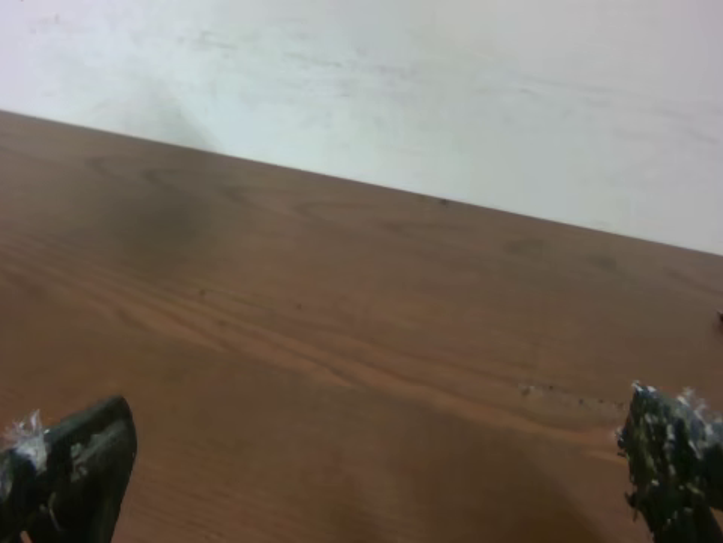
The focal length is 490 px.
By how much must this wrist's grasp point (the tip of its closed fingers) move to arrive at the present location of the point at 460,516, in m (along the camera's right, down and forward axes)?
(0.052, 0.098, 0.167)

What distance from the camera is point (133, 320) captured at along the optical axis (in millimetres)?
373

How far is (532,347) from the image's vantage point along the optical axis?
1.269 feet

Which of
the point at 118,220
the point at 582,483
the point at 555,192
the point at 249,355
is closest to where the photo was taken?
the point at 582,483

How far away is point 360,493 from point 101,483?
20.8 centimetres

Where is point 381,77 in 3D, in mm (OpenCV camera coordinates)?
(24, -226, 569)

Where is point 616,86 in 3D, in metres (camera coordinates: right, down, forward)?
(0.268, -0.193, 0.503)

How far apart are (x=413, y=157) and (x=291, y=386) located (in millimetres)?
369

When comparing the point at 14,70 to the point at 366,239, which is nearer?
the point at 366,239

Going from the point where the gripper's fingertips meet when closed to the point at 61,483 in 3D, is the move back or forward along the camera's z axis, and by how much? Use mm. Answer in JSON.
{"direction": "back", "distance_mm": 21}

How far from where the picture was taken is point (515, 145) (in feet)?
1.844

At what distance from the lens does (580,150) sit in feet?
1.783

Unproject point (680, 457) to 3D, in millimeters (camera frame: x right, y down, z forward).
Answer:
(52, 30, 78)

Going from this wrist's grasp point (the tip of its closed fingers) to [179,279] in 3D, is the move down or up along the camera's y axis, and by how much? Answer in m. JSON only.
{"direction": "up", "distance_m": 0.027}

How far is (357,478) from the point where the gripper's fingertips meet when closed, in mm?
199

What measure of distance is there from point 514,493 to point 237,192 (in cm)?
44.3

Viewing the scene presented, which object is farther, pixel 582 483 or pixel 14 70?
pixel 14 70

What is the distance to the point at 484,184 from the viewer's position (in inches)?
23.44

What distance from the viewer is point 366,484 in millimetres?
273

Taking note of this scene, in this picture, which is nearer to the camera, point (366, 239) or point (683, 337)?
point (683, 337)

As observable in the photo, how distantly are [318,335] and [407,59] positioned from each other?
34.9 centimetres

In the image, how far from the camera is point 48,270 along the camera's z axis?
419 millimetres

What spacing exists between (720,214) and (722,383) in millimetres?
255

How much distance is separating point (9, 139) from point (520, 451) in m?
0.737

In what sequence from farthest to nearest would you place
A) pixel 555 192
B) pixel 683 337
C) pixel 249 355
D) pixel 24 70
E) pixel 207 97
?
pixel 24 70
pixel 207 97
pixel 555 192
pixel 683 337
pixel 249 355

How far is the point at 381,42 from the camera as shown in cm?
55.1

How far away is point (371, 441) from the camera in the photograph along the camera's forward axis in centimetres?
29.8
